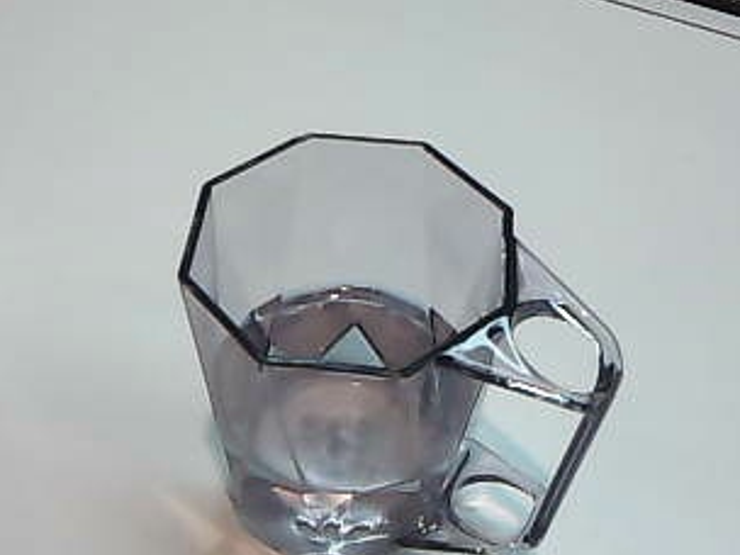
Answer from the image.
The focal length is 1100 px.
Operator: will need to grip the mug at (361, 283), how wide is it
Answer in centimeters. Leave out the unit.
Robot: 9.3
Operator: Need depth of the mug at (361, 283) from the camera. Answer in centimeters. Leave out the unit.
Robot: 31.1
